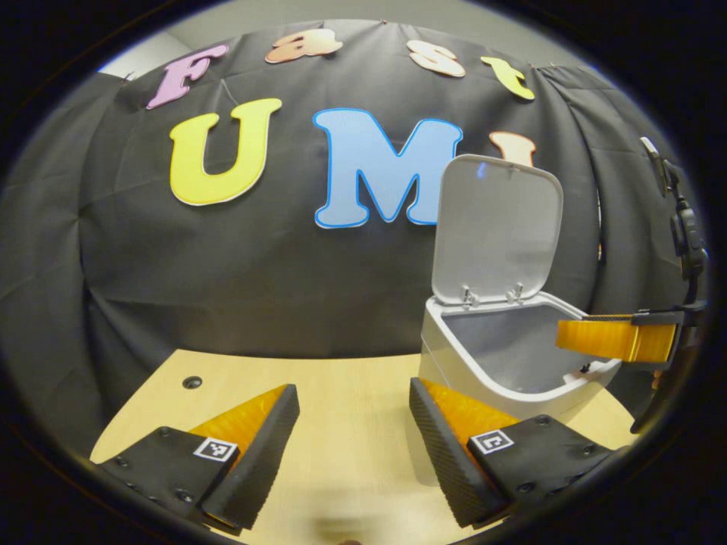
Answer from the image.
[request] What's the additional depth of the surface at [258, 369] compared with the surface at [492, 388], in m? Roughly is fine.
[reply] 0.42m
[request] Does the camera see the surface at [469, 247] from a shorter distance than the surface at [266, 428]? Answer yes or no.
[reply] no
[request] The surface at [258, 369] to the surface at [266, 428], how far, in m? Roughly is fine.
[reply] 0.60m
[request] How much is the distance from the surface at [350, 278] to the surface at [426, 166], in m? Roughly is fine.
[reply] 0.37m
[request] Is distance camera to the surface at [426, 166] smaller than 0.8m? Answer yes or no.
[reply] yes
